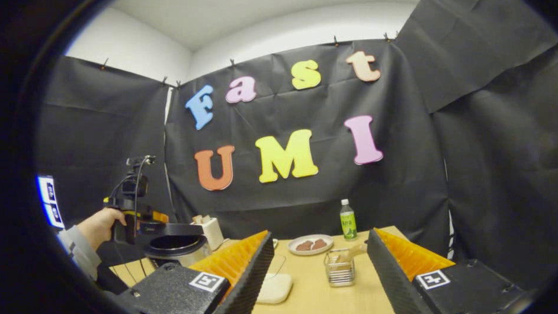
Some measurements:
- Tell me how far into the scene pixel (223, 204) sits, measured from the camera. Reply in plain English.
- Close to 1.158 m.
- Distance of pixel (265, 229) from the lens? Reply in plain English.
- 1.077 m, roughly.
- Checking: how far is pixel (319, 103) from my camera right now? Reply in plain English.
- 1.132 m.
